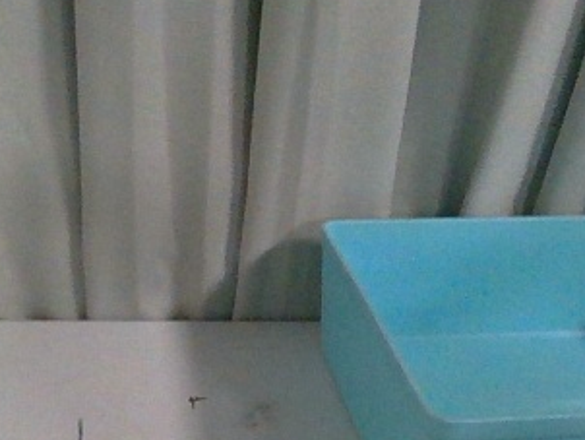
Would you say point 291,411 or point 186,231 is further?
point 186,231

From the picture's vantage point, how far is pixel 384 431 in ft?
1.49

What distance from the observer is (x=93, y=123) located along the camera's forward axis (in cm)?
53.8

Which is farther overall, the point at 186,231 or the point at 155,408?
the point at 186,231

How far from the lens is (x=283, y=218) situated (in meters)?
0.59

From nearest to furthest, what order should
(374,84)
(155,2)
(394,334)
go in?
(155,2)
(374,84)
(394,334)

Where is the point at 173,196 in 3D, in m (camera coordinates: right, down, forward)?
(-0.089, -0.017, 0.575)

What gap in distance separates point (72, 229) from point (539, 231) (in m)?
0.36

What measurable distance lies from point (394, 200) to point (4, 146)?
294mm

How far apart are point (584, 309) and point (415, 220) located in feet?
0.57

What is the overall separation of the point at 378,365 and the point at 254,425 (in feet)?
0.36

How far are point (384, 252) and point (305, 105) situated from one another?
5.05 inches

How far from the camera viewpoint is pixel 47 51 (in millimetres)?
523

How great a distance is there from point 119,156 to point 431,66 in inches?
9.00

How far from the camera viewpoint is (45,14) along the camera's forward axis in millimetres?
514

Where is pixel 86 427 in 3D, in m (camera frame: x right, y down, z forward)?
(-0.137, 0.138, 0.493)

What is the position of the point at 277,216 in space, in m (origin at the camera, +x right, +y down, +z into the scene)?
(-0.012, -0.002, 0.587)

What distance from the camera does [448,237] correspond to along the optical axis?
0.60 metres

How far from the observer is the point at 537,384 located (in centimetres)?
58.9

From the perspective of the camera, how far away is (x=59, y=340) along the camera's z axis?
0.59 meters

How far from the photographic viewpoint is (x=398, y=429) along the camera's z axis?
0.43 meters

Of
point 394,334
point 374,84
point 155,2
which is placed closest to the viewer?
point 155,2

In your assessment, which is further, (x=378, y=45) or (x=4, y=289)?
(x=4, y=289)
